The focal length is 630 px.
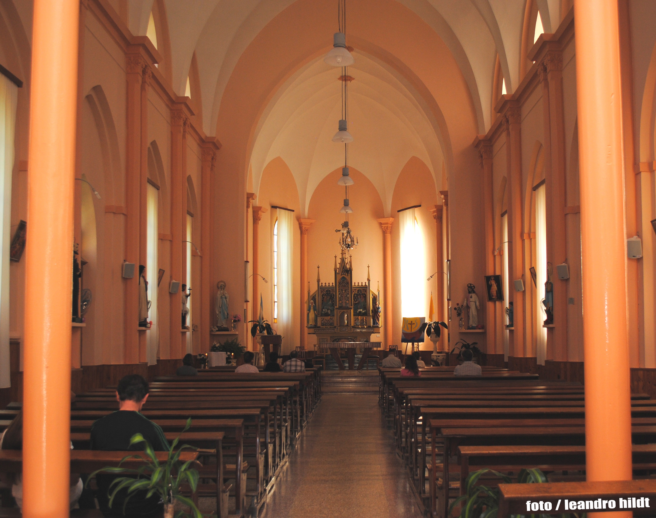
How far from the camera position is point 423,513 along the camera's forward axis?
16.3 feet

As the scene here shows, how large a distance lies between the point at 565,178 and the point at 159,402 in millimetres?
7719

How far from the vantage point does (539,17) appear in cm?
1219

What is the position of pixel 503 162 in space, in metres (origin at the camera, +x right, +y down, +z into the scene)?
(4.20, -2.31, 15.09)

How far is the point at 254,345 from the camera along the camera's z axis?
1966 cm

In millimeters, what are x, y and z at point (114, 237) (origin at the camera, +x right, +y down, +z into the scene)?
(-3562, -361, 10531)

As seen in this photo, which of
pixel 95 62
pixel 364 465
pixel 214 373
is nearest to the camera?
pixel 364 465

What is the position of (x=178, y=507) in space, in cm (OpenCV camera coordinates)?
(-115, 193, 488)

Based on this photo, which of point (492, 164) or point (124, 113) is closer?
point (124, 113)

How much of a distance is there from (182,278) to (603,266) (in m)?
12.7

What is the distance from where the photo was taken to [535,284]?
13.0 metres

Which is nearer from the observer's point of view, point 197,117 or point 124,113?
point 124,113

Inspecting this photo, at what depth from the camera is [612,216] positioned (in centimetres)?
282

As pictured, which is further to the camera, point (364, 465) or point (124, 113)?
point (124, 113)

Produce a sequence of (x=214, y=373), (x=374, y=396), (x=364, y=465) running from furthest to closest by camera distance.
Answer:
1. (x=374, y=396)
2. (x=214, y=373)
3. (x=364, y=465)

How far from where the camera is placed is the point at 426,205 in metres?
24.1

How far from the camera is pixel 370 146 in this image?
24.7 meters

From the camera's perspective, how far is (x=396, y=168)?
81.4ft

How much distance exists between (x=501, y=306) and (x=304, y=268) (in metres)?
10.8

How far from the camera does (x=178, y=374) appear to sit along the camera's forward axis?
10.5m

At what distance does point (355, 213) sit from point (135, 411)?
2232cm

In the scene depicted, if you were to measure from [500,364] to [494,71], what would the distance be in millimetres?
7313

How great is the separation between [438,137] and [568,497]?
16.7 metres
